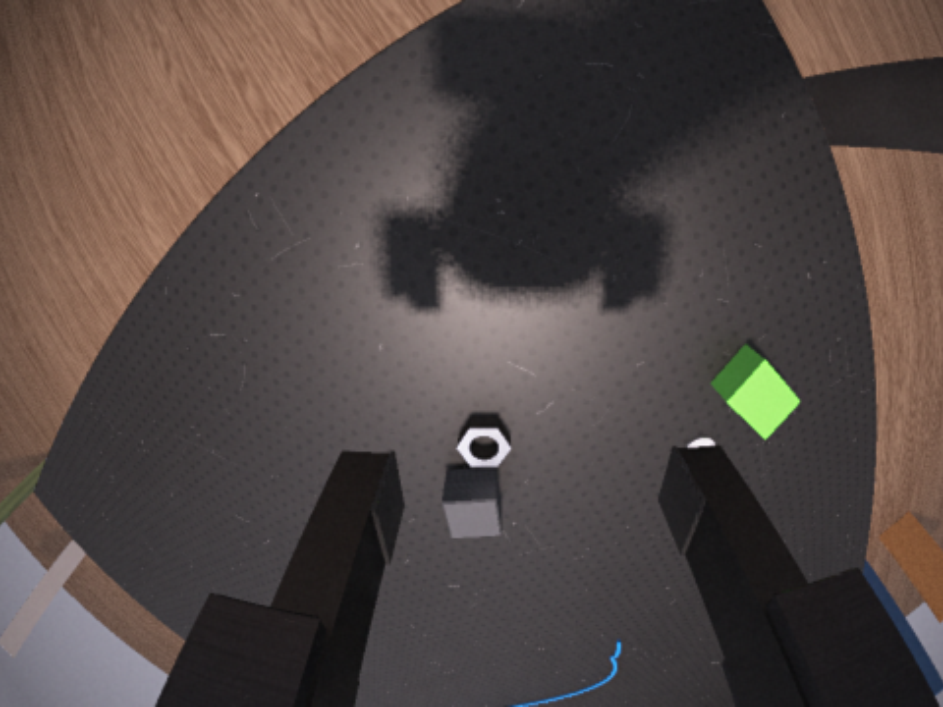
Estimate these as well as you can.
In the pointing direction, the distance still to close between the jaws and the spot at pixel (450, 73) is 11.4 cm.
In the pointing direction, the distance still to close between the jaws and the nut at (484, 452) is 10.6 cm.
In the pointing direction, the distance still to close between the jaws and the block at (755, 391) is 9.1 cm.
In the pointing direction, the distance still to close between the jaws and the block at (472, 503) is 8.2 cm.
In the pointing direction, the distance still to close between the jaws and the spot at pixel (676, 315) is 11.3 cm.
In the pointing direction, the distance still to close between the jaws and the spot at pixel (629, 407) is 11.3 cm.
